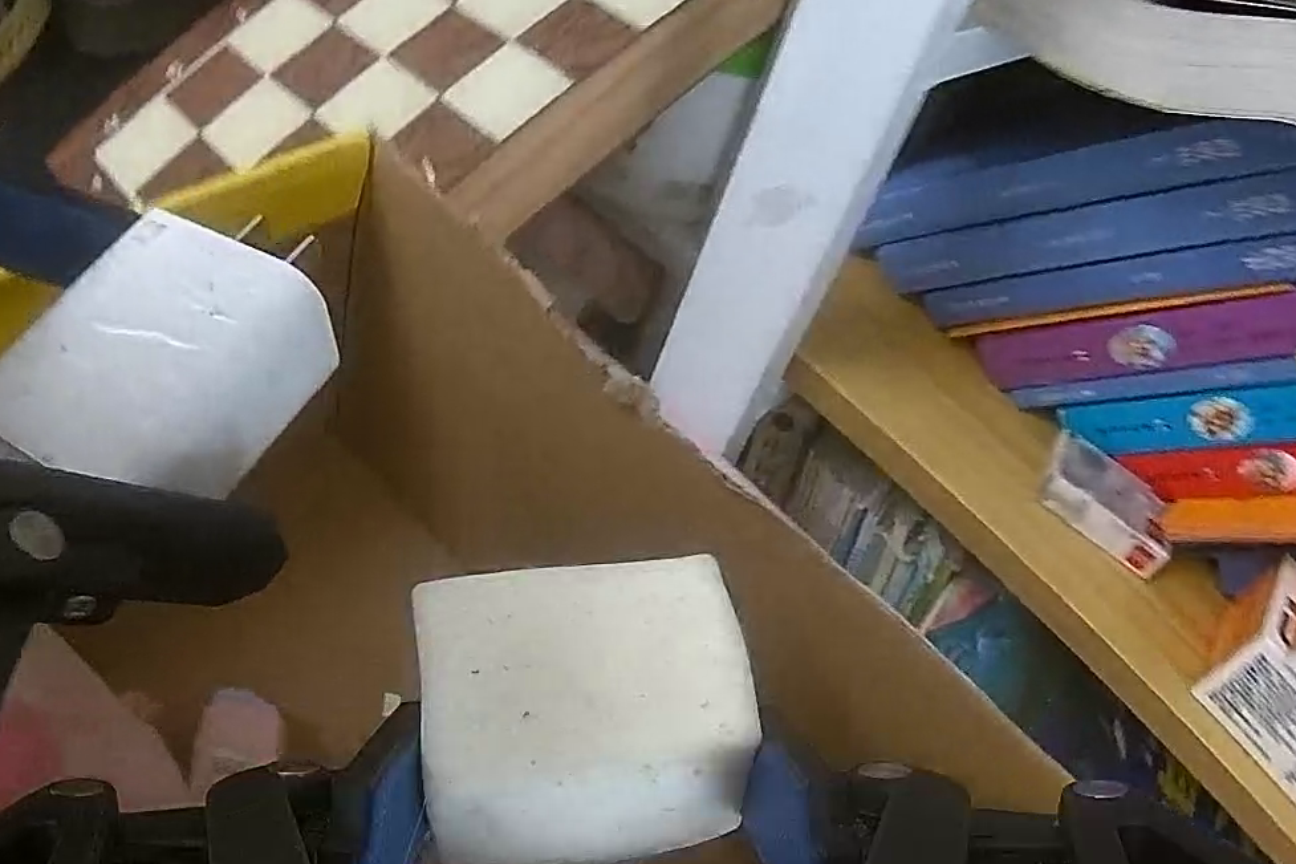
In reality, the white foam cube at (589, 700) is 46 millimeters wide.
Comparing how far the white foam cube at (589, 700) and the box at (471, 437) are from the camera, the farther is the box.
